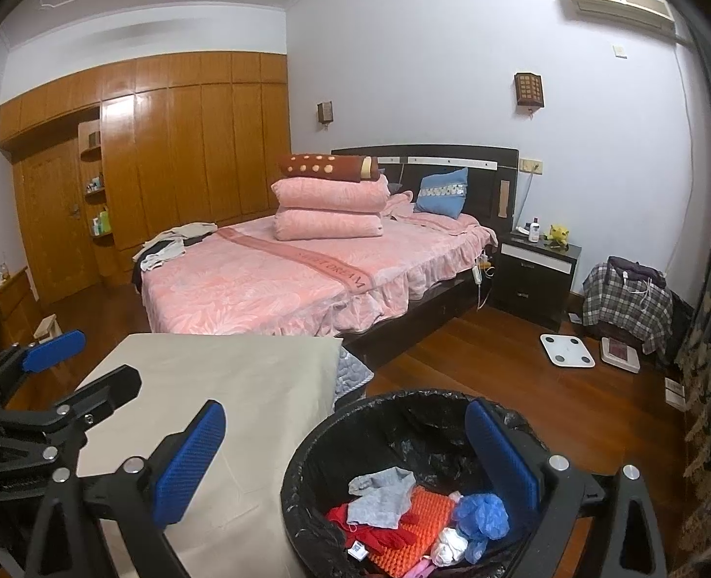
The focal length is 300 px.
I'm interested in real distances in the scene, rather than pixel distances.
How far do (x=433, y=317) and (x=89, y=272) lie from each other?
12.475ft

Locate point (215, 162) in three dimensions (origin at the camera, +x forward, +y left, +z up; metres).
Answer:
(2.979, 1.595, 1.503)

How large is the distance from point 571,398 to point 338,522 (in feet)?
4.03

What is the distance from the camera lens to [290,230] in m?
1.58

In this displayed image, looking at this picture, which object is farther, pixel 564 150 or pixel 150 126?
pixel 150 126

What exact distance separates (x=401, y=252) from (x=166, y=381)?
44.18 inches

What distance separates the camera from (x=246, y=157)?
10.613 feet

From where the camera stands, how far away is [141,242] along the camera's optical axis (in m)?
2.63

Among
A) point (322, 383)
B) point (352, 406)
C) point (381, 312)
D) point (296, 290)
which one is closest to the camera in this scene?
point (352, 406)

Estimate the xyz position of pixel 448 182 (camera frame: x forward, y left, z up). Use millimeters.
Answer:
(1959, -653, 763)

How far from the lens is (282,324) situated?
2.984ft

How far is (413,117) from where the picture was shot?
2221 mm

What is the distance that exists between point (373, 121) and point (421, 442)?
9.181 ft

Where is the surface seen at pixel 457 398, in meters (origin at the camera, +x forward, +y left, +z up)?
(0.421, -0.160, -0.166)

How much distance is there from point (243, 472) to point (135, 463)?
0.34 metres

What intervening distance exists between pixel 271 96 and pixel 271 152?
776mm

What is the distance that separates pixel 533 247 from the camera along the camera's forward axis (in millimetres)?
1501

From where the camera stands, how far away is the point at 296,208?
1.58m

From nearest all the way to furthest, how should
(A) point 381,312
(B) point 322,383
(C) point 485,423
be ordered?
(C) point 485,423
(B) point 322,383
(A) point 381,312

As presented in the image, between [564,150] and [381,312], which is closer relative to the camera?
[381,312]

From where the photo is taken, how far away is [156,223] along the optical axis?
2704 mm

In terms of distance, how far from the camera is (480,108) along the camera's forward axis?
1.77 meters

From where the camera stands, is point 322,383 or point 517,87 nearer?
point 322,383
